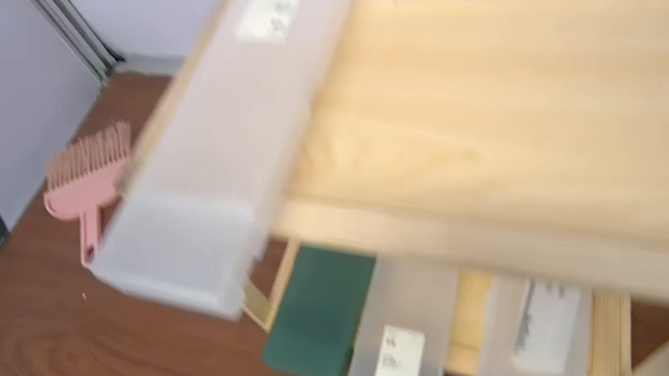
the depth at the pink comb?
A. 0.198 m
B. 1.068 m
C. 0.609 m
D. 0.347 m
C.
